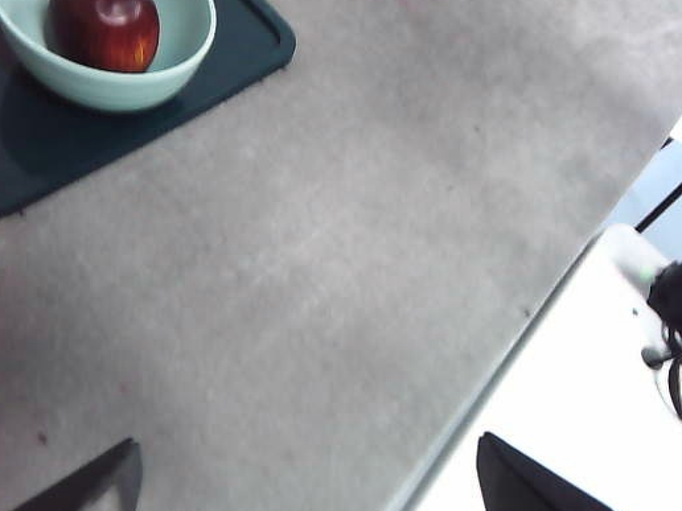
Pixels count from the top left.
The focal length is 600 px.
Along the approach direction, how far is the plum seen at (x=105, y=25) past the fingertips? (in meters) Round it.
0.26 meters.
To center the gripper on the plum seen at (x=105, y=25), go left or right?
Left.
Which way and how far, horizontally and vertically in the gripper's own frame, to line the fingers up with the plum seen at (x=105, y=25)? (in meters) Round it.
Left: 0.11 meters and up: 0.10 meters.
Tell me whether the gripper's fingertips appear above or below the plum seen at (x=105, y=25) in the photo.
Below.
